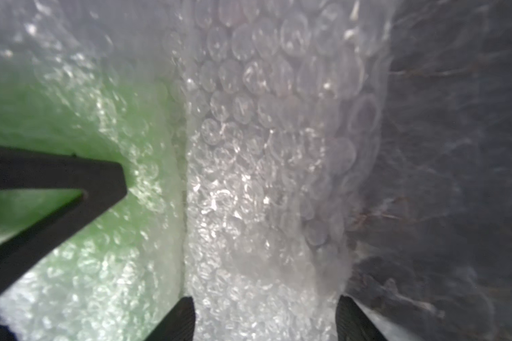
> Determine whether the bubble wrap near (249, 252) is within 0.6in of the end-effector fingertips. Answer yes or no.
no
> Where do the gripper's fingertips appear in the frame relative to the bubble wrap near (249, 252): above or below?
below
